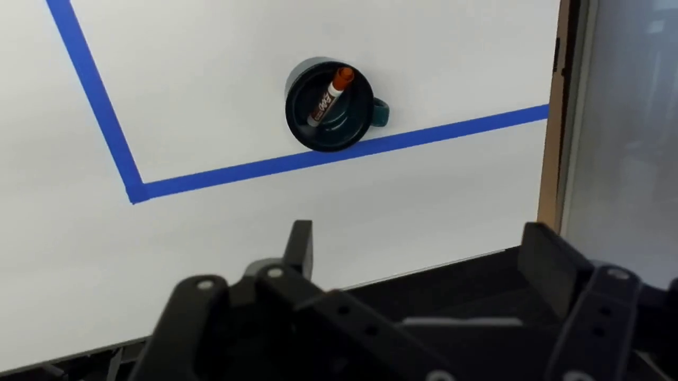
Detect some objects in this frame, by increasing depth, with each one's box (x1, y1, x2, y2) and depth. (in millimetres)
- orange dry-erase marker: [307, 67, 354, 127], 414 mm
- dark green mug: [286, 57, 390, 152], 466 mm

